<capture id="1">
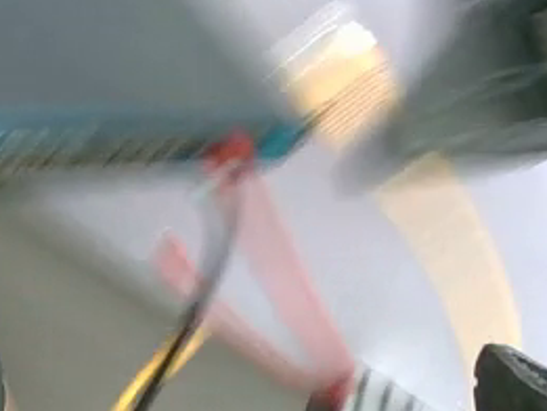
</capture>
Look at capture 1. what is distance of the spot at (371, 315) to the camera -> 85.5 cm
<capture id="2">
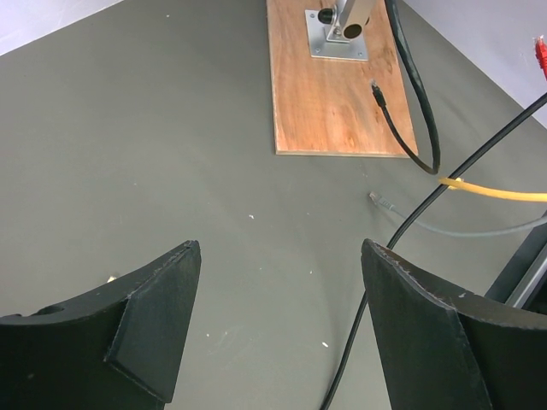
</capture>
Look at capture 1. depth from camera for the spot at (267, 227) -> 80.4 cm
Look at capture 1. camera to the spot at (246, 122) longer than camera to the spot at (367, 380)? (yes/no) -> No
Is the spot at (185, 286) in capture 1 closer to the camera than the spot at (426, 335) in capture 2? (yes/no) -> No
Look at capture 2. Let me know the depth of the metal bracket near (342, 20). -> 49.4 cm
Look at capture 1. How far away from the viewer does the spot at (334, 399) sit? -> 85.0 cm
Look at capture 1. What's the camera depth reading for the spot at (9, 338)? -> 68.0 cm
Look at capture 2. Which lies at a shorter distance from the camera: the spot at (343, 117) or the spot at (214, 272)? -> The spot at (214, 272)
